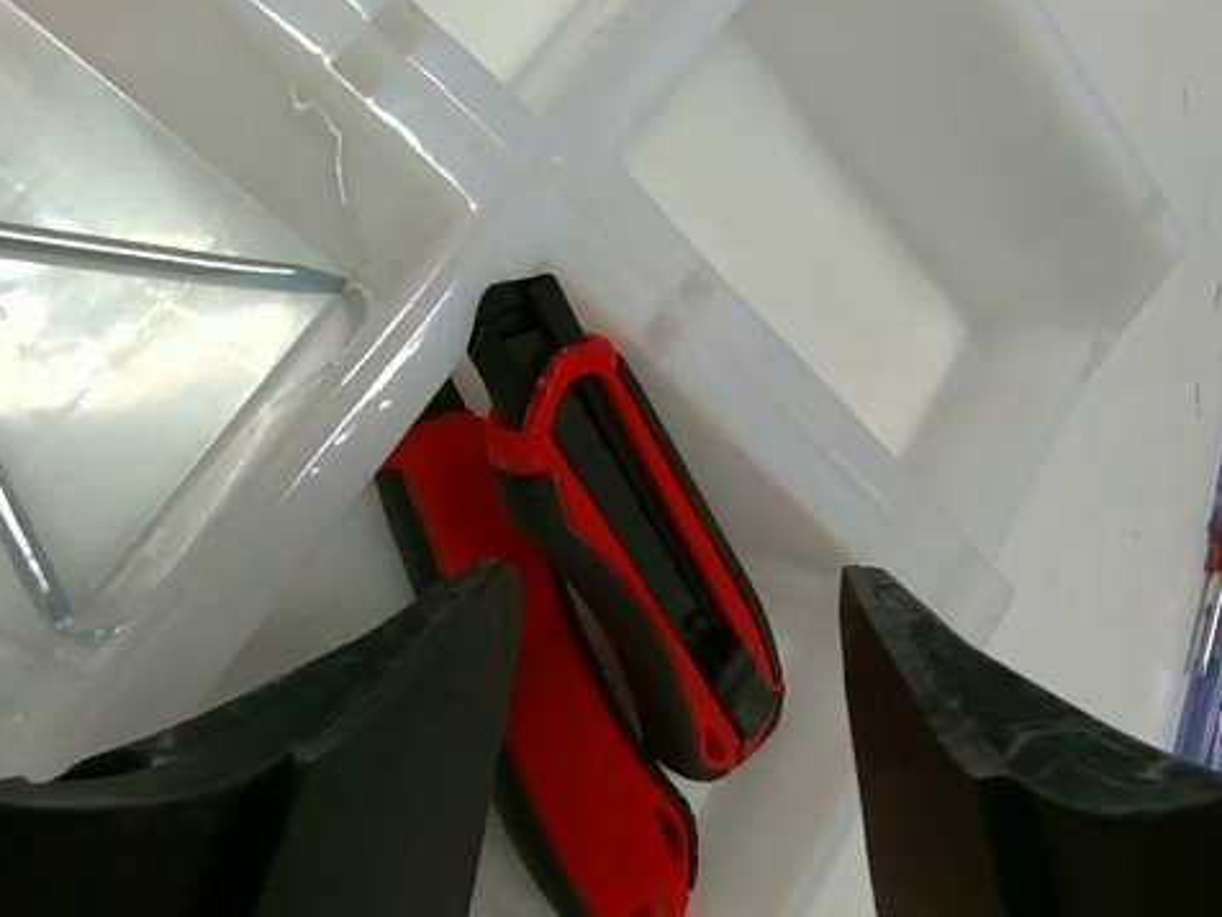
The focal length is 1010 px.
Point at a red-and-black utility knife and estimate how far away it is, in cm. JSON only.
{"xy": [596, 489], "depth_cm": 18.3}
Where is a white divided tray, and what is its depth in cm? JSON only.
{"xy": [763, 93], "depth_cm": 28.1}
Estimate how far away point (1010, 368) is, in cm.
30.7
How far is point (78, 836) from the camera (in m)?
0.051
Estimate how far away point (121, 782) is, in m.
0.070
